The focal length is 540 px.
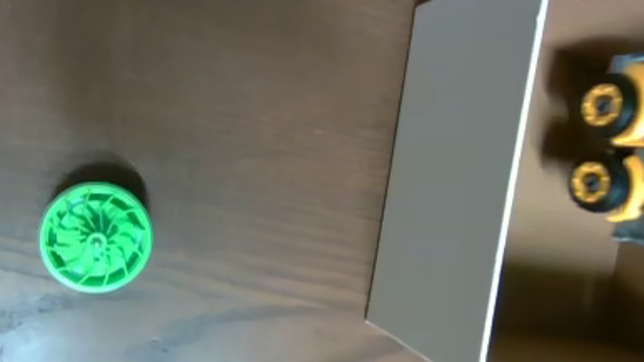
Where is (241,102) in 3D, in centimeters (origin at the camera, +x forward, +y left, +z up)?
(29.0, 4.4, 4.2)

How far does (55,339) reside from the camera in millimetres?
256

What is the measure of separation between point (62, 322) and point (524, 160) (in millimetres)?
290

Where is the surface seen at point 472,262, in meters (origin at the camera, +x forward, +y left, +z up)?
(0.240, -0.063, -0.035)

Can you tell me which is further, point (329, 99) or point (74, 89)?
point (329, 99)

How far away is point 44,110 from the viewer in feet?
0.820

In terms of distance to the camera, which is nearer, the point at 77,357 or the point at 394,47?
the point at 77,357

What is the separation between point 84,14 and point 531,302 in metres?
0.319

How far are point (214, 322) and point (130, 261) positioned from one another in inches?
2.61

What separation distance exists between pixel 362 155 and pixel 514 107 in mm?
102

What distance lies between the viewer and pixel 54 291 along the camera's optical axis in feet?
0.837

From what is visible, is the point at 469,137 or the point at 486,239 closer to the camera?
the point at 486,239

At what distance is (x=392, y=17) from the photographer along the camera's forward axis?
32.3cm

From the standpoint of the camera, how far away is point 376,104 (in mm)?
321

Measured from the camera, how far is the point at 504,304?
359 mm

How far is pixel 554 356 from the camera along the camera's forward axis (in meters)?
0.316

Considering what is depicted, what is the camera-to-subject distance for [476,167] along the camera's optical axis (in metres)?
0.251

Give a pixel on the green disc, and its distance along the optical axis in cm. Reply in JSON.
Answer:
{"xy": [97, 241], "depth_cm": 23.8}
